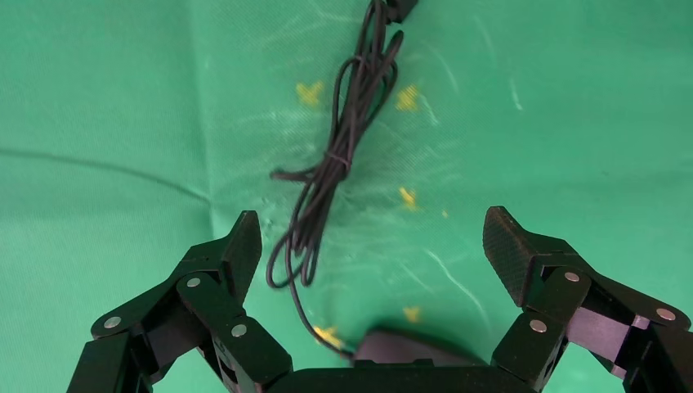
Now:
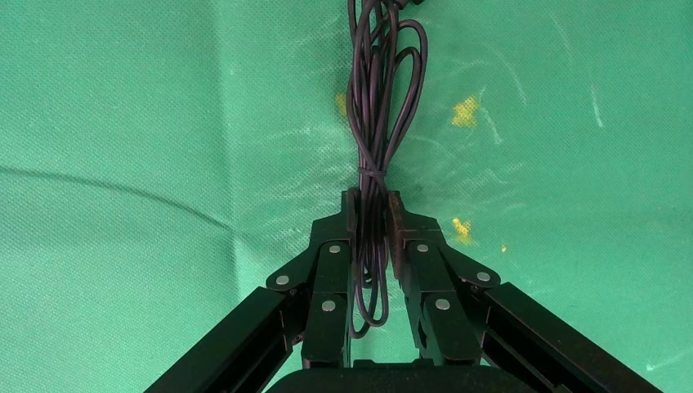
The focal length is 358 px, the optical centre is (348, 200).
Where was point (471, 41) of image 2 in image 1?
[409, 38]
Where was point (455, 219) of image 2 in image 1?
[402, 189]
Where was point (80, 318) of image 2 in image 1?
[74, 283]
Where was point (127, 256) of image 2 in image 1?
[116, 227]
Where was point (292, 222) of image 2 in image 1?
[261, 193]
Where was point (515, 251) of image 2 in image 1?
[454, 215]
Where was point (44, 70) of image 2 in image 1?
[37, 62]
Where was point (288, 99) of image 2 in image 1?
[255, 88]
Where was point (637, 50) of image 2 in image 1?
[545, 47]
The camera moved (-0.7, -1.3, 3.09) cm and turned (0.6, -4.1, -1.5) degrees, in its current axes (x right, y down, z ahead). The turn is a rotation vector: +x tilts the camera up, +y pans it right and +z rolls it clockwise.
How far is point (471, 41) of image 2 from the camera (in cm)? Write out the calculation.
In image 1: (409, 38)
Lens distortion: small
With the camera's turn undone = (409, 38) rotated by (-0.6, 4.1, 1.5) degrees = (440, 42)
Parallax in x = 440 - 471 = -31 px
Pixels from centre = 440 - 348 = 92 px
Depth = (focal length × move right - pixels from centre × move ahead) / parallax = (358 × (-0.7) - 92 × 3.09) / (-31) = (-250.6 - 284.28) / (-31) = -534.88 / (-31) = 17.3 cm
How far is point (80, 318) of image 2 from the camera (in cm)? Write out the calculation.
In image 1: (74, 283)
Lens distortion: small
With the camera's turn undone = (74, 283) rotated by (-0.6, 4.1, 1.5) degrees = (110, 276)
Parallax in y = 276 - 318 = -42 px
Pixels from centre = 276 - 200 = 76 px
Depth = (focal length × move down - pixels from centre × move ahead) / parallax = (358 × (-1.3) - 76 × 3.09) / (-42) = (-465.4 - 234.84) / (-42) = -700.24 / (-42) = 16.7 cm
